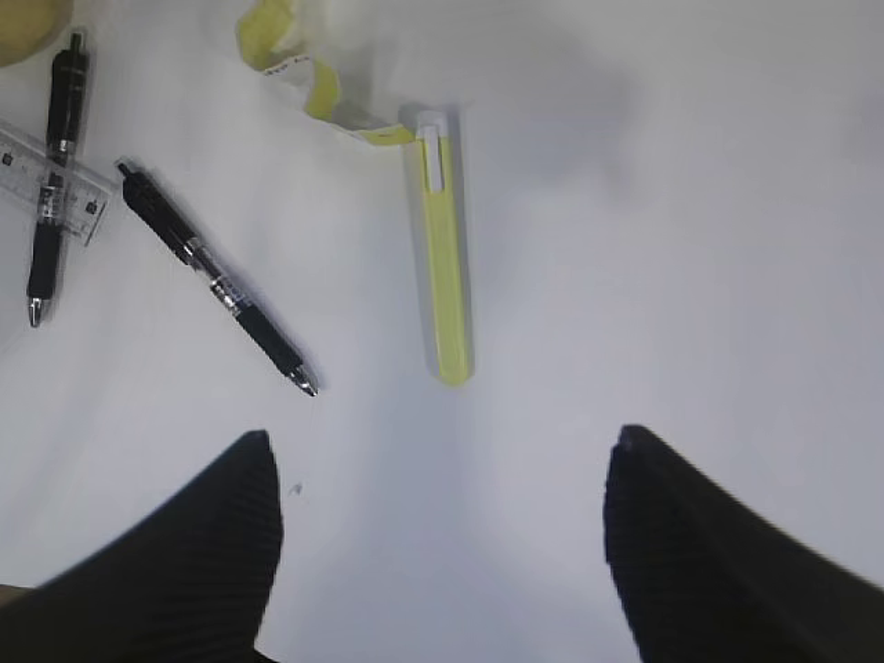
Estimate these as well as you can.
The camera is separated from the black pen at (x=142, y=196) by 33.2 centimetres.
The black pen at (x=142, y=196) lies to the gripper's left.
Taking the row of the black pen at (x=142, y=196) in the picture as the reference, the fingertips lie below it.
